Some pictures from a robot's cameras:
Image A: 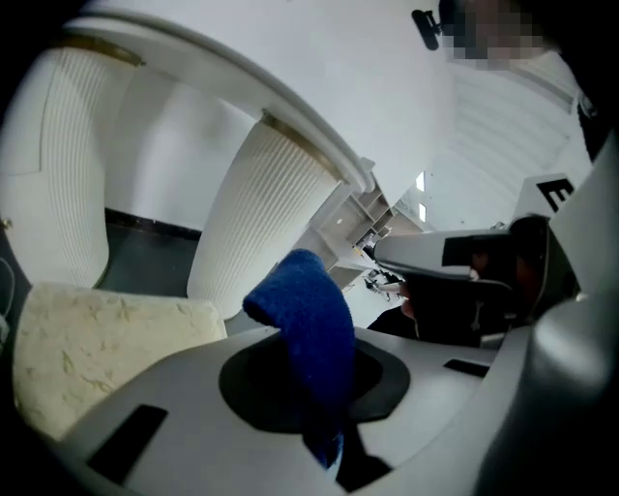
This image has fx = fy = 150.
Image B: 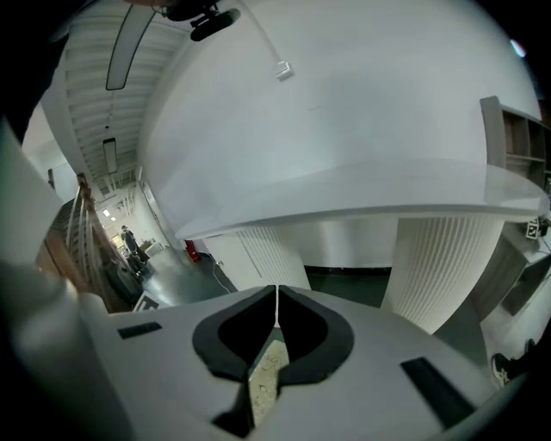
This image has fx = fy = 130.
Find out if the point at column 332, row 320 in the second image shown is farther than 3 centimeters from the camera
Yes

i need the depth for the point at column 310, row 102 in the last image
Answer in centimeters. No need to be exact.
48 centimeters

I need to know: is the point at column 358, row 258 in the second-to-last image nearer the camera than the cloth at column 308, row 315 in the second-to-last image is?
No

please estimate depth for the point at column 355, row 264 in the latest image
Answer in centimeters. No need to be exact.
78 centimeters

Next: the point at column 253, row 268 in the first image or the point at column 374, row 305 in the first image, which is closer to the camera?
The point at column 253, row 268 in the first image

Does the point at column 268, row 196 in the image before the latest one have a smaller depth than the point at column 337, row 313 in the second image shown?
No

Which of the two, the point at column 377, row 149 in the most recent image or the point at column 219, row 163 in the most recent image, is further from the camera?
The point at column 219, row 163 in the most recent image

